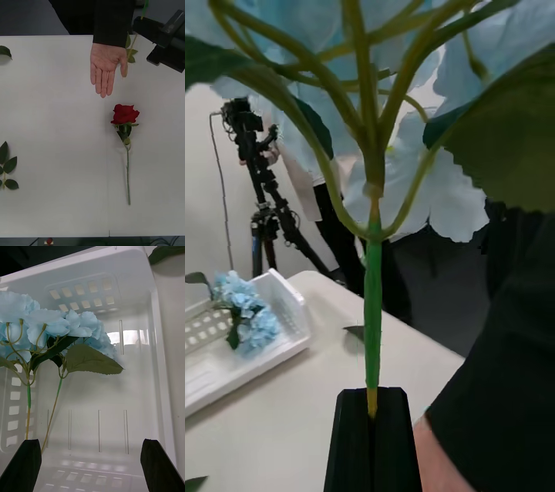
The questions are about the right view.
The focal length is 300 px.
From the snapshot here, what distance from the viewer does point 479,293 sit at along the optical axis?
1.935 metres

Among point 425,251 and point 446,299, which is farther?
point 425,251

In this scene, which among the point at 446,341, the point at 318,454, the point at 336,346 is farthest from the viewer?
the point at 446,341

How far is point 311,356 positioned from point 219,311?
311 mm

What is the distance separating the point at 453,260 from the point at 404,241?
0.651 meters

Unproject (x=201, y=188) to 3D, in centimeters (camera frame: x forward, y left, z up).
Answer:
(192.0, 105.5, 37.9)

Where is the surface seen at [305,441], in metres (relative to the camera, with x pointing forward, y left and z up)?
(0.480, 0.097, -0.312)

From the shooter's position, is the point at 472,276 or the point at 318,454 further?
the point at 472,276

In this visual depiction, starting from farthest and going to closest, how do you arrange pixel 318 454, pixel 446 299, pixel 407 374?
pixel 446 299 → pixel 407 374 → pixel 318 454

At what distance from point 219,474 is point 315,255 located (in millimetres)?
880

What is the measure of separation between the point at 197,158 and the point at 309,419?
1858 mm

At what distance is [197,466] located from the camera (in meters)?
0.483

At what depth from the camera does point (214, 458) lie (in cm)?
49.1

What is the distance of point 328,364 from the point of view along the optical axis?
628 millimetres

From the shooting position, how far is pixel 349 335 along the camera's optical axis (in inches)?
27.64

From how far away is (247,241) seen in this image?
2168mm

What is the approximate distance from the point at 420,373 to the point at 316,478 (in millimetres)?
233

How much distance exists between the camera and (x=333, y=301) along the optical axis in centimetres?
85.4

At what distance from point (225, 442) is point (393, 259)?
4.606 ft

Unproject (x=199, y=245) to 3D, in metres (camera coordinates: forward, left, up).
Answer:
(2.021, 1.119, 0.010)

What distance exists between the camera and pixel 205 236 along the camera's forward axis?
2020 millimetres

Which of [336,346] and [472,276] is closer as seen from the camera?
[336,346]

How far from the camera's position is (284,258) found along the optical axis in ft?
8.036
